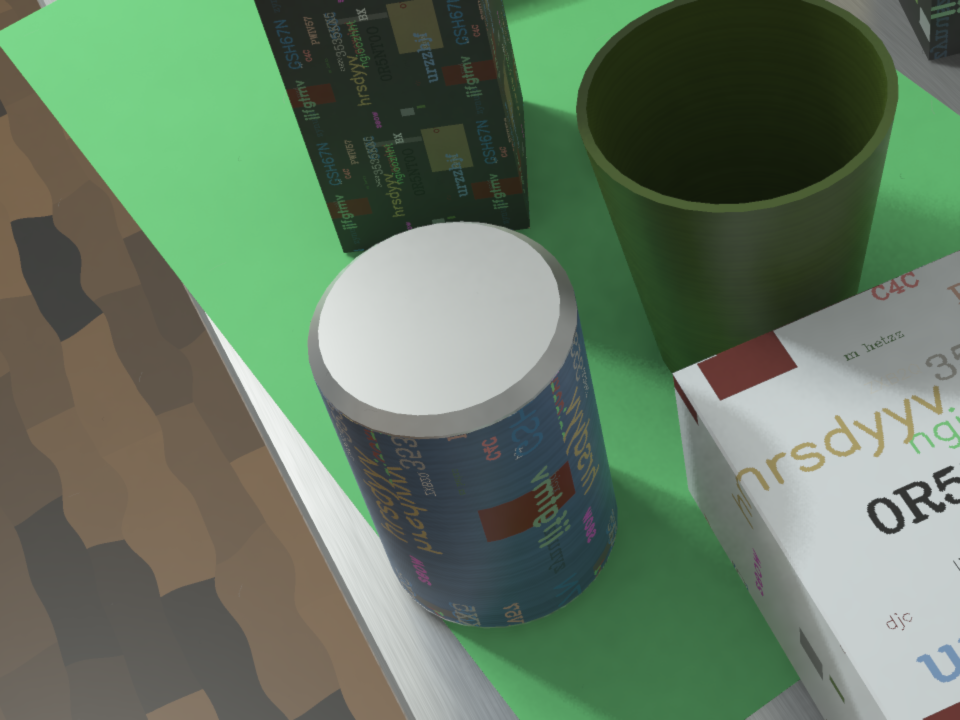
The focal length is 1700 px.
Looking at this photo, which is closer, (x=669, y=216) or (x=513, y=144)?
(x=669, y=216)

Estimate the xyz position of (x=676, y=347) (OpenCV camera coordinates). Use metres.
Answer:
(0.063, -0.004, 0.541)

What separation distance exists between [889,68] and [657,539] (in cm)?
15.9

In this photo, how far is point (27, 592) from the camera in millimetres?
1585

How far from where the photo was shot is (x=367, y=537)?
548mm

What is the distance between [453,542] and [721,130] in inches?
6.65

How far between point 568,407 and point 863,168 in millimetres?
105

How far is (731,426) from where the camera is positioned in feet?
1.553

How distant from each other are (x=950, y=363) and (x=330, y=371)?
0.173m

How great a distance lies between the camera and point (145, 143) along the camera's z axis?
681mm

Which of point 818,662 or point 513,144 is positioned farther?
point 513,144

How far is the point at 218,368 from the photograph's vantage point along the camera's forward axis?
171.3 centimetres

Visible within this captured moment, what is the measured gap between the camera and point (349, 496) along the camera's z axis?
55.9 cm

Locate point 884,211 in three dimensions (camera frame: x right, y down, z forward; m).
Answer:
(0.142, -0.052, 0.594)

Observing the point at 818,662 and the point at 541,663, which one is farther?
the point at 541,663

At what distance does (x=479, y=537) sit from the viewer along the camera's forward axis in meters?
0.474

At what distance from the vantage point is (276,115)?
0.678 metres
